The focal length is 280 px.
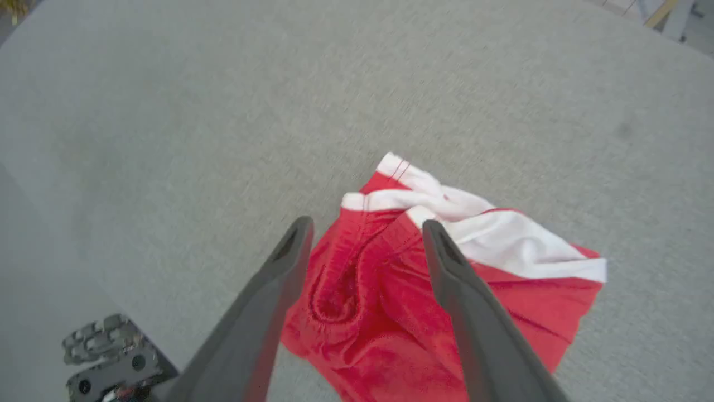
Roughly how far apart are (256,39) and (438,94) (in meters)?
0.177

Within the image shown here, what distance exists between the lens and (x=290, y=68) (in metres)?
0.239

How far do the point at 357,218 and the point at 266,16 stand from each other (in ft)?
0.758

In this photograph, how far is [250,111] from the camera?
23.3 cm

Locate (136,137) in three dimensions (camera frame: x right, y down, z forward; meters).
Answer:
(-0.202, -0.057, 0.244)

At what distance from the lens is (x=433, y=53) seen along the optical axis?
22.5 centimetres

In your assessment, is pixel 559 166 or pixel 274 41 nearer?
pixel 559 166

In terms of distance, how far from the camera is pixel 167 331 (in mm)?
205

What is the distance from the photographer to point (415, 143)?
8.10 inches

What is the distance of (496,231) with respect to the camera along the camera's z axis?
0.159 m

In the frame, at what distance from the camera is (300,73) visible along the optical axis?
237 millimetres

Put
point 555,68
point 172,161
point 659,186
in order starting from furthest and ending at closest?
point 172,161, point 555,68, point 659,186

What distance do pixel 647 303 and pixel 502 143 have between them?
0.134m

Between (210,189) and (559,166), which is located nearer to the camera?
(559,166)

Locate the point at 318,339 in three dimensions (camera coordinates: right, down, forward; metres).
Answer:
(-0.022, 0.080, 0.157)

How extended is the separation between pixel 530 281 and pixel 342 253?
109mm

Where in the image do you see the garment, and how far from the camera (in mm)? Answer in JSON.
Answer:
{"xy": [390, 312], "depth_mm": 162}

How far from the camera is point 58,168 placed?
25.6cm
